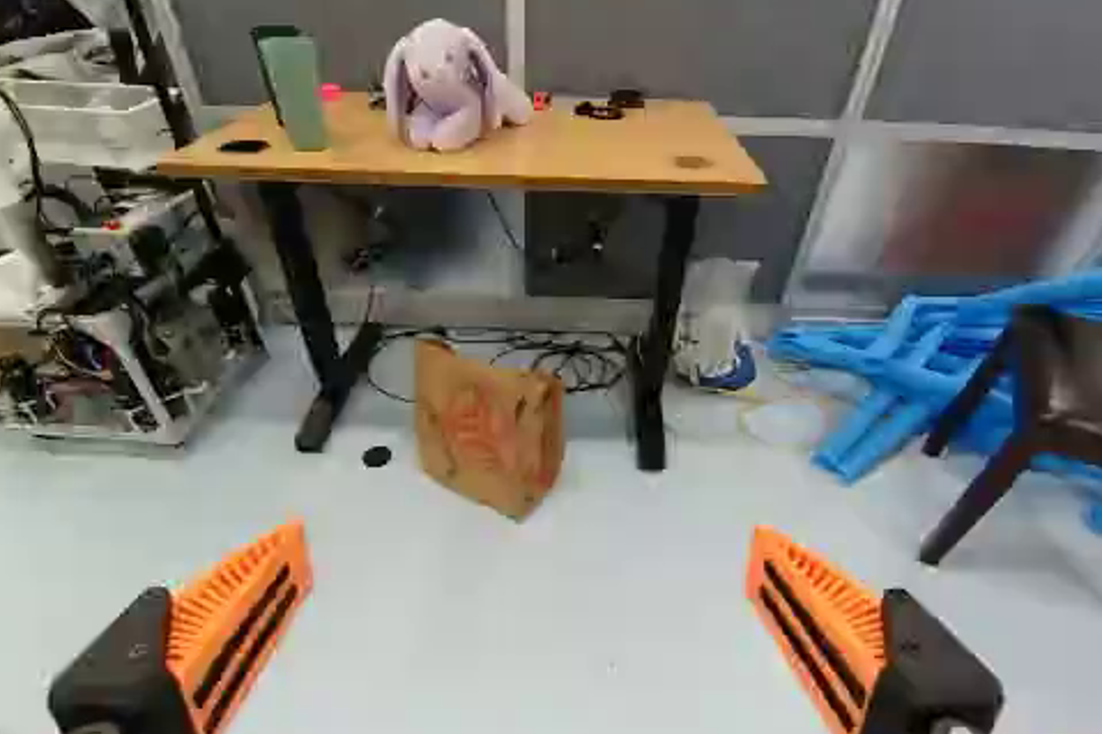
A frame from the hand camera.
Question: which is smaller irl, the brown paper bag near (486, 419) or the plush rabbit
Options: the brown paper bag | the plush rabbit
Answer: the plush rabbit

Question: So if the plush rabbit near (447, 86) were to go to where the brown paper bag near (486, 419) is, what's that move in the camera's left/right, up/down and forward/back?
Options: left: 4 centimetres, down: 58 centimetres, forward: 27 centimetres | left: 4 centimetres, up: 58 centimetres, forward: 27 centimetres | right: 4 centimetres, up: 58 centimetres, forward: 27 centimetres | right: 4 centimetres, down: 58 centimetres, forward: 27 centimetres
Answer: right: 4 centimetres, down: 58 centimetres, forward: 27 centimetres

